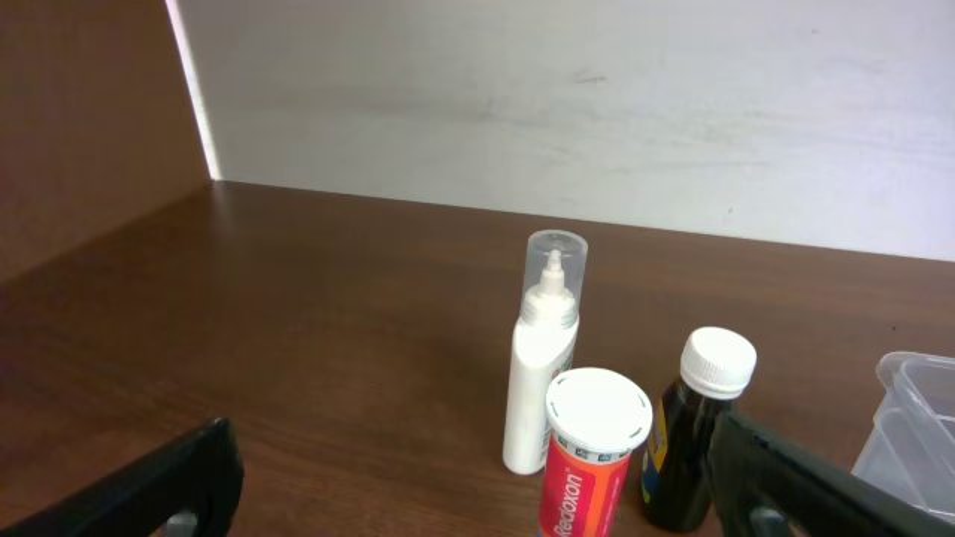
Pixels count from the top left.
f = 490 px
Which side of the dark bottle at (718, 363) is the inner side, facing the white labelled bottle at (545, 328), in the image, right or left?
Left.

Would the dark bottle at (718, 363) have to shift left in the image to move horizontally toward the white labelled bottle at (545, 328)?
Yes.

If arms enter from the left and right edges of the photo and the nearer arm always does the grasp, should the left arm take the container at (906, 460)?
No.

